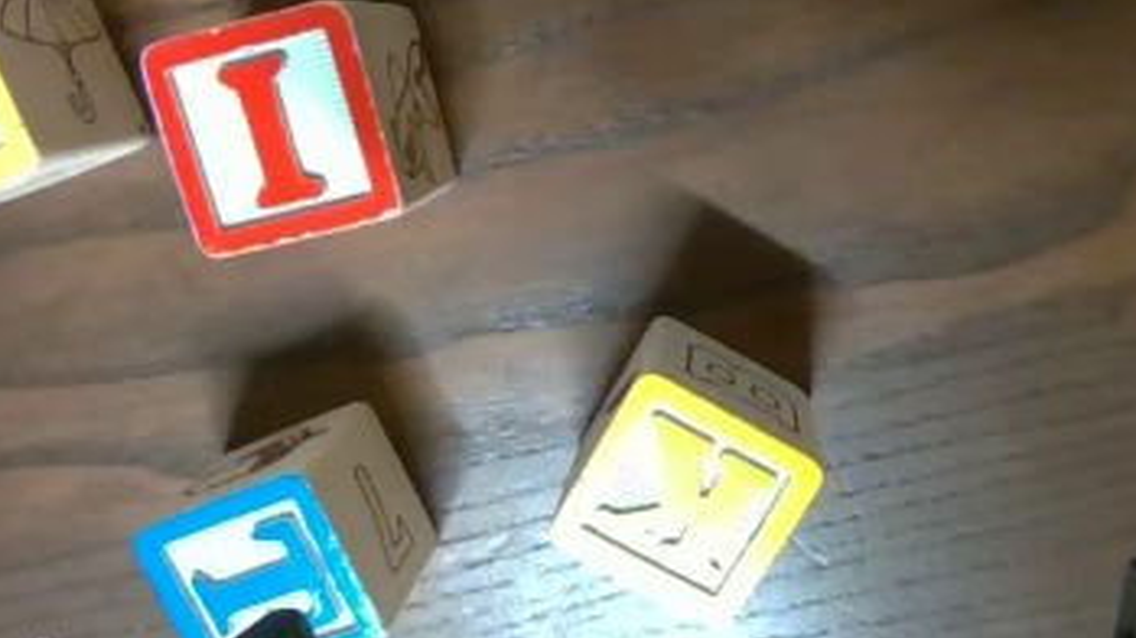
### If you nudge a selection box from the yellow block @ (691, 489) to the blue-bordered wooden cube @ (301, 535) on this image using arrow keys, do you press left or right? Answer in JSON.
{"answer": "left"}

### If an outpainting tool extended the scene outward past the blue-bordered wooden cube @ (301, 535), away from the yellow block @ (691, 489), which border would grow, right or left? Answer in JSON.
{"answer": "left"}

